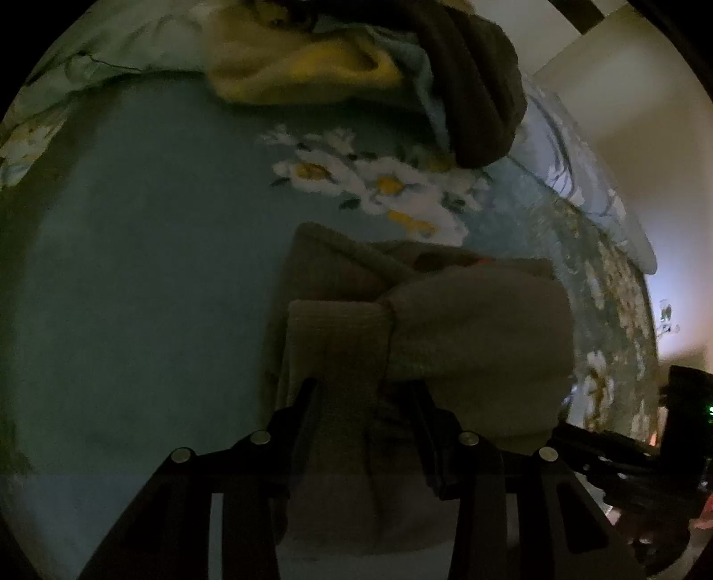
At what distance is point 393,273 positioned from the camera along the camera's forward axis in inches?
5.69

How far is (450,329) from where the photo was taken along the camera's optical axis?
0.122m

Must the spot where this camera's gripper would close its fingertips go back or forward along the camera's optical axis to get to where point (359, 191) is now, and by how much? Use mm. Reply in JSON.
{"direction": "forward", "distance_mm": 70}

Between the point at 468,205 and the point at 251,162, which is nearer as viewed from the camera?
the point at 251,162

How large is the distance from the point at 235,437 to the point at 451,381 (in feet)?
0.386

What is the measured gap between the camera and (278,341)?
0.142m

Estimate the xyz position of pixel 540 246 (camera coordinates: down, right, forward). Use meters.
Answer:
(-0.082, 0.222, 0.280)

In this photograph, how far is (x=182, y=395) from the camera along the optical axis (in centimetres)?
12.2

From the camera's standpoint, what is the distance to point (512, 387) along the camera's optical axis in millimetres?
130

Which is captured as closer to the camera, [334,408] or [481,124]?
[334,408]

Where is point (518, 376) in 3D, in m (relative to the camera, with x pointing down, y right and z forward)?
(0.035, 0.086, 0.130)

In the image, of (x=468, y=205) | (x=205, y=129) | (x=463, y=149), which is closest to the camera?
(x=205, y=129)

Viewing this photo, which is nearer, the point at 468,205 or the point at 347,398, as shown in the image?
the point at 347,398

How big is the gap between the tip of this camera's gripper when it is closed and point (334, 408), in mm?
21

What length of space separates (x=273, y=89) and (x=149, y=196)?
0.403 ft

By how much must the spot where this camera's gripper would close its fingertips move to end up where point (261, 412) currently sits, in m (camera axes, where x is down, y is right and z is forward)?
(0.020, -0.055, 0.007)

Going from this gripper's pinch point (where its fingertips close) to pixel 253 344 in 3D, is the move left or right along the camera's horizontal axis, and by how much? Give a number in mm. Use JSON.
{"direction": "left", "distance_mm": 61}

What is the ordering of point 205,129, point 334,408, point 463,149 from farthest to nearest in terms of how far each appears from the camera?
point 463,149 > point 205,129 > point 334,408

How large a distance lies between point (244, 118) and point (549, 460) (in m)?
0.291

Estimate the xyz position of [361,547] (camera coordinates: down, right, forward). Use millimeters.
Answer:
(120, 0, 102)

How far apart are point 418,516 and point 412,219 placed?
0.675 feet

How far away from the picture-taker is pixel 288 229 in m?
0.171

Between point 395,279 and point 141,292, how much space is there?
0.495 ft

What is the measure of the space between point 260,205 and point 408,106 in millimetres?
208

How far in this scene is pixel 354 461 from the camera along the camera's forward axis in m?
0.112

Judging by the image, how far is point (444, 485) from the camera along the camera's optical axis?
2.56 inches

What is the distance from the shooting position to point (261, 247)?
0.161m
